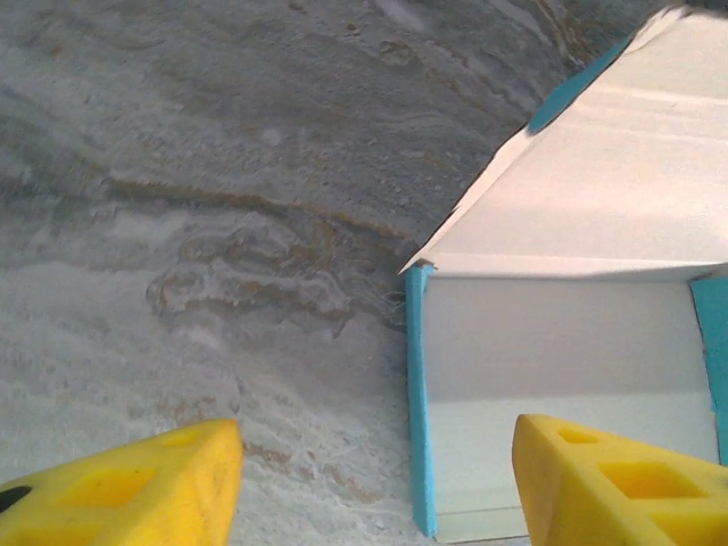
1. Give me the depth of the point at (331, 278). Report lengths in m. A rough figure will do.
0.25m.
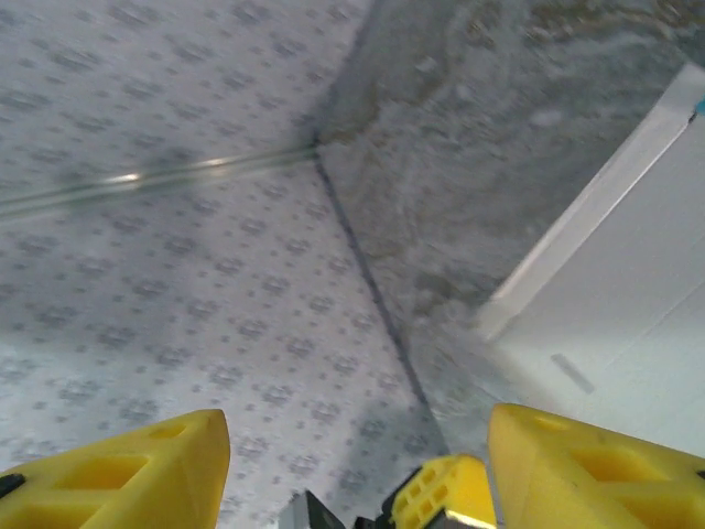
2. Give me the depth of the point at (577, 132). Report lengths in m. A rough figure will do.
0.38m.
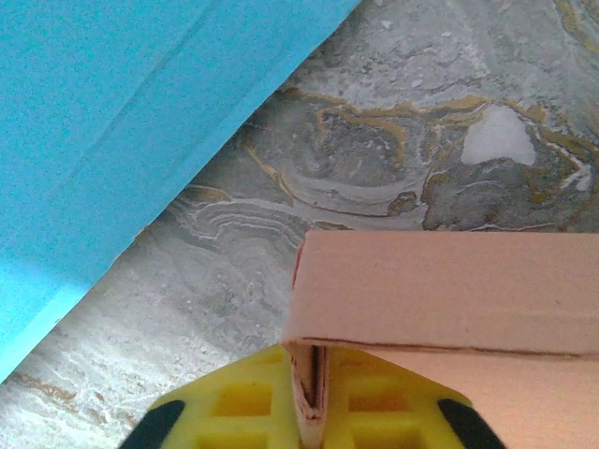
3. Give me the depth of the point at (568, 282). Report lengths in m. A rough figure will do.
0.07m.
